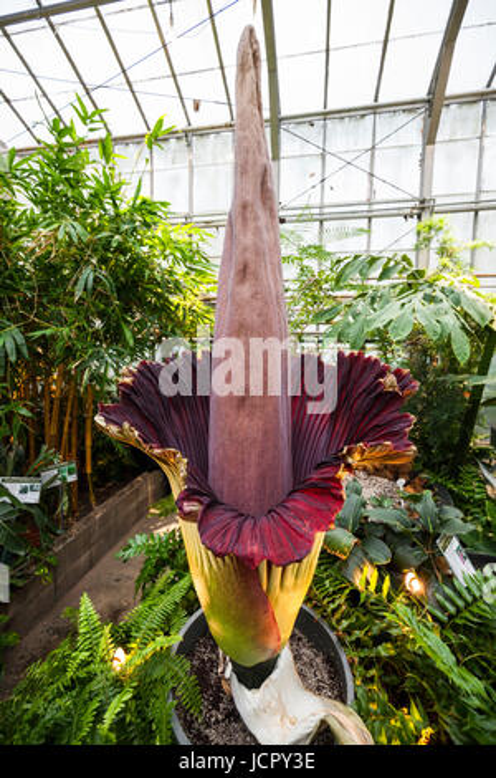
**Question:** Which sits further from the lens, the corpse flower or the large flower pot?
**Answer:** large flower pot

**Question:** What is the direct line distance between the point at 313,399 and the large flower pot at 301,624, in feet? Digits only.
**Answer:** 2.8

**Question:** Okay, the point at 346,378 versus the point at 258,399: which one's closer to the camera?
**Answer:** point at 258,399

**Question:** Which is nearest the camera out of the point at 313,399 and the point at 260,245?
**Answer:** point at 260,245

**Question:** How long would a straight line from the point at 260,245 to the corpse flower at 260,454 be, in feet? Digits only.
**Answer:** 1.6

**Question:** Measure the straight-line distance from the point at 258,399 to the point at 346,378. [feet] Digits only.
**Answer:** 1.2

